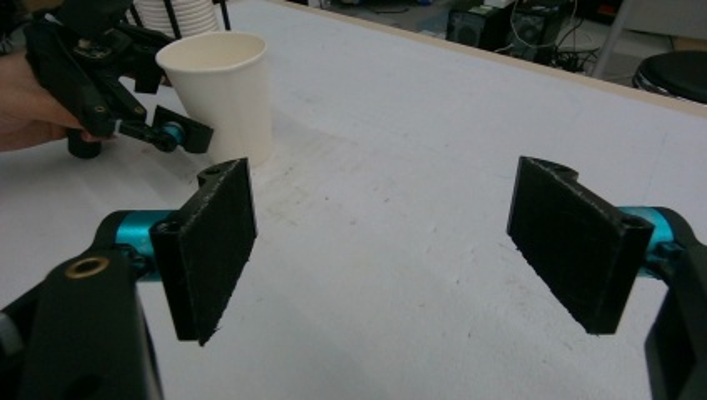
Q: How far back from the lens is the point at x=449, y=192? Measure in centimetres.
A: 27.3 cm
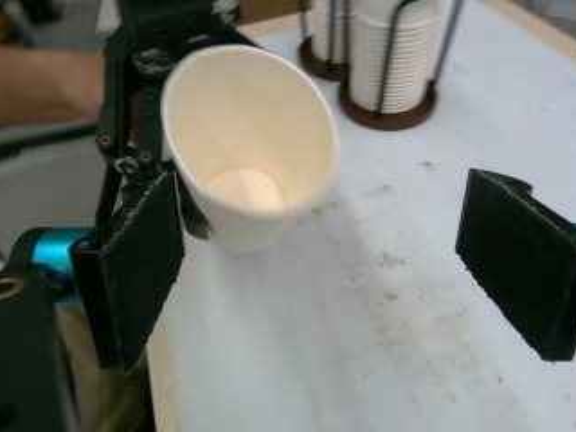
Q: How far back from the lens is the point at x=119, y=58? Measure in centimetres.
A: 20.8 cm
